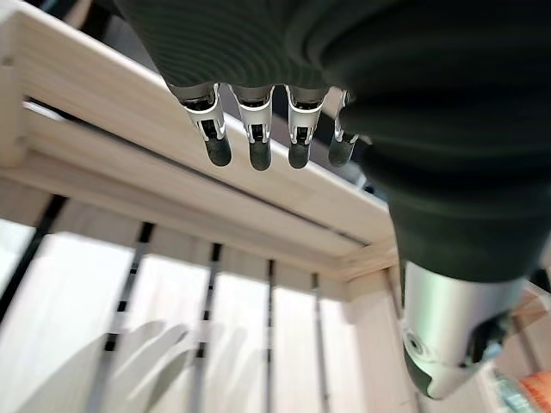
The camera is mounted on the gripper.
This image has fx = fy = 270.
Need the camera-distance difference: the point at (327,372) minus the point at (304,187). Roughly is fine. ~8 cm
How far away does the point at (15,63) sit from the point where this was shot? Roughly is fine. ~17 cm
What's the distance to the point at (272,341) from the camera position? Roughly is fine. ~34 cm
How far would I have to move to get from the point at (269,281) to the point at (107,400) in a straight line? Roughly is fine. ~20 cm
